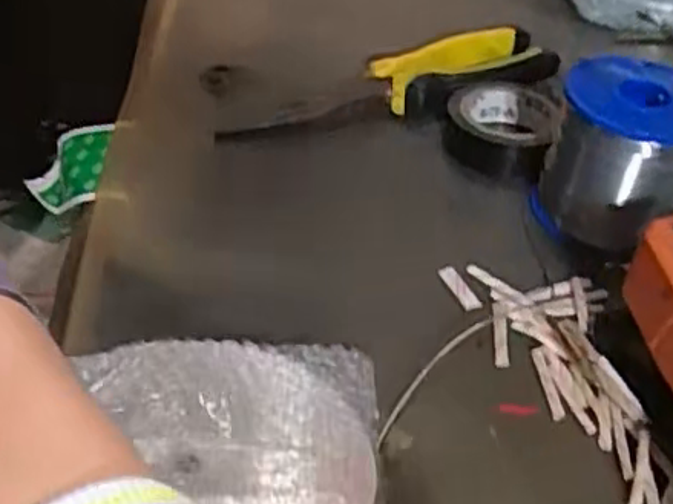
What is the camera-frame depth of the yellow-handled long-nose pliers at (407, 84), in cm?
45.6
